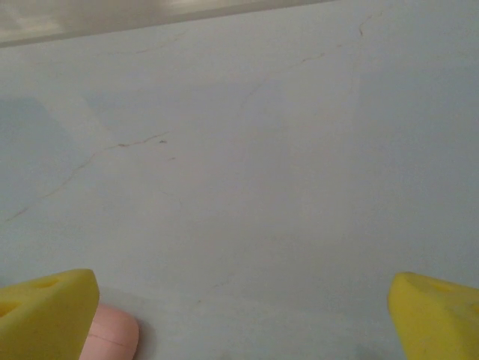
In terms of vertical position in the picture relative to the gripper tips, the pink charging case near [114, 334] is further down.
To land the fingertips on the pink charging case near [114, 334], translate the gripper 6.3 centimetres to the left, 6.0 centimetres down and 2.5 centimetres forward.
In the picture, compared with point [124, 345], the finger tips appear higher.
